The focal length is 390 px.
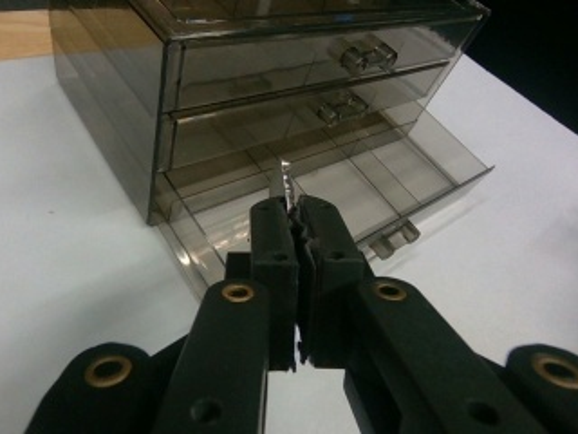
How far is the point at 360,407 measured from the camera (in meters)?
0.073

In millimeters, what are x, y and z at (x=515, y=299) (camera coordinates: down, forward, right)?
(52, 259, 141)

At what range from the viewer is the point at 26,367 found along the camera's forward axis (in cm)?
14.4

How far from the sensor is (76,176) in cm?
20.4

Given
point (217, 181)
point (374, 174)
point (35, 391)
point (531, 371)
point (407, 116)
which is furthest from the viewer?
point (407, 116)

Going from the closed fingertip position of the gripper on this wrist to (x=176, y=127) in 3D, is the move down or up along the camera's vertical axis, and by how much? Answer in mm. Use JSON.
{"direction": "up", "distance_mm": 44}

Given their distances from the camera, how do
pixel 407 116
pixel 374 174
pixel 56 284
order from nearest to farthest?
pixel 56 284
pixel 374 174
pixel 407 116

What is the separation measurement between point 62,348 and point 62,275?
0.111 ft

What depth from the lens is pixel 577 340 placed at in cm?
25.4

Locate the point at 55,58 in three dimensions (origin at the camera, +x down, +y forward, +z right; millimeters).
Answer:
(-99, 231, -146)

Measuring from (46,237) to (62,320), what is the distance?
44 millimetres

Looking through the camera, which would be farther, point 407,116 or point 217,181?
point 407,116

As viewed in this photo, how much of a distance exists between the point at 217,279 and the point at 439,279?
5.64 inches

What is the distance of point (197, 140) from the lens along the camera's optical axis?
17.3 cm

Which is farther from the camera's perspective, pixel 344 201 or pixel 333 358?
pixel 344 201

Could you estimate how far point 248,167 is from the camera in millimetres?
239

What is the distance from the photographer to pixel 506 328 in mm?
241

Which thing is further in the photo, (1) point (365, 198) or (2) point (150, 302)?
(1) point (365, 198)

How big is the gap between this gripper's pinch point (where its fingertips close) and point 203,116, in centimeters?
8.0

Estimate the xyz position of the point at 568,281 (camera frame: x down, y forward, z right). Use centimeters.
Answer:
(4.4, 28.8, 19.2)

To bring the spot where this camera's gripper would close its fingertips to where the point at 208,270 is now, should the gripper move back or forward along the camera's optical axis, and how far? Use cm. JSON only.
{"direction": "forward", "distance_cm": 6.7}

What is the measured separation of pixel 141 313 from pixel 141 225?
5.0 centimetres

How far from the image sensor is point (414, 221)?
0.833 ft

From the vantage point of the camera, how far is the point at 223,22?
5.65 inches

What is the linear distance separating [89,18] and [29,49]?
6.11 inches

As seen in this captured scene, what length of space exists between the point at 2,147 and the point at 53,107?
0.043 metres

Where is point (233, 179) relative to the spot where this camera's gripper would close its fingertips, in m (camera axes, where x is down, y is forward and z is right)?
(-0.030, 0.119, -0.032)
